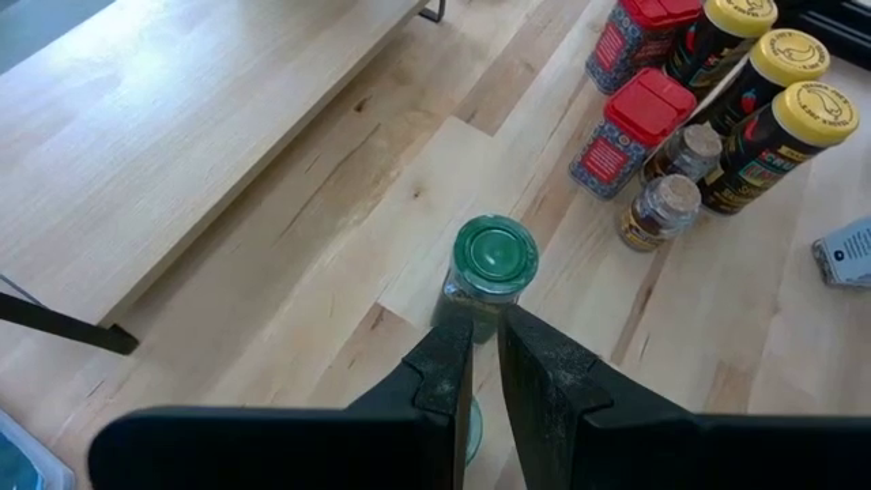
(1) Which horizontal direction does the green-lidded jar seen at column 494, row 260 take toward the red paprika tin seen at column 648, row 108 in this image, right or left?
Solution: right
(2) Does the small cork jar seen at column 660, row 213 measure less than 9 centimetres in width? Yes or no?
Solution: yes
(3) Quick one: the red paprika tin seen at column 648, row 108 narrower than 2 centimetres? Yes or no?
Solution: no
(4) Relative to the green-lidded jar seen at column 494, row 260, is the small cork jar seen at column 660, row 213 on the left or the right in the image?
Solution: right
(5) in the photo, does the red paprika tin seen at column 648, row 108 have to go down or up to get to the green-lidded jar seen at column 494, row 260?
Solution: down
